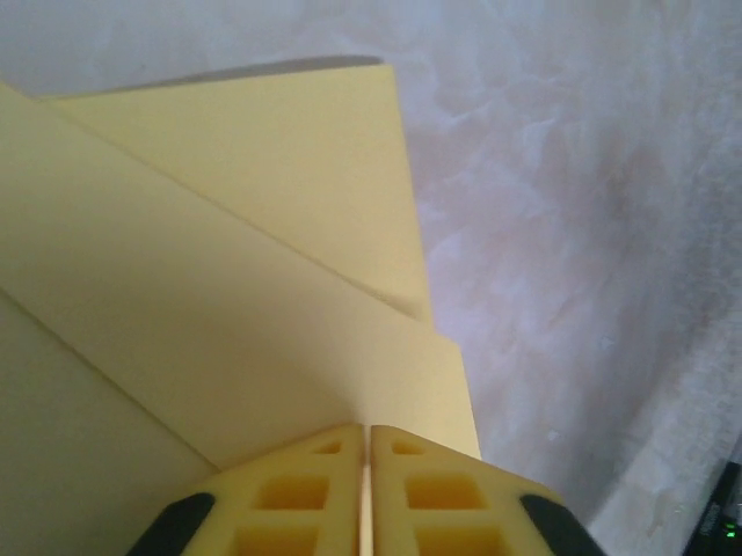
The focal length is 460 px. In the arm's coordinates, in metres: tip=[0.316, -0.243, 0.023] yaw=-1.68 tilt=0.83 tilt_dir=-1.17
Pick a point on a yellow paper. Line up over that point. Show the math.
Yellow paper: pixel (297, 153)
Spot straight below the gripper: (342, 436)
Offset right in the picture ≈ -0.013 m
Offset up in the picture ≈ 0.059 m
Picture right, in the arm's axes = (cos(yaw), sin(yaw)) = (cos(-1.68), sin(-1.68)) = (-0.109, -0.994)
Picture up, in the arm's axes = (-sin(yaw), cos(yaw)) = (0.994, -0.109)
Move = offset right × picture right + offset up × picture up = -0.013 × (-0.109, -0.994) + 0.059 × (0.994, -0.109) = (0.060, 0.006) m
Target = tip + move = (0.316, -0.243) + (0.060, 0.006) = (0.376, -0.237) m
Length of the move = √(0.060² + 0.006²) = 0.060 m
Lined up already (within 0.02 m)? 0.060 ≥ 0.02, so no
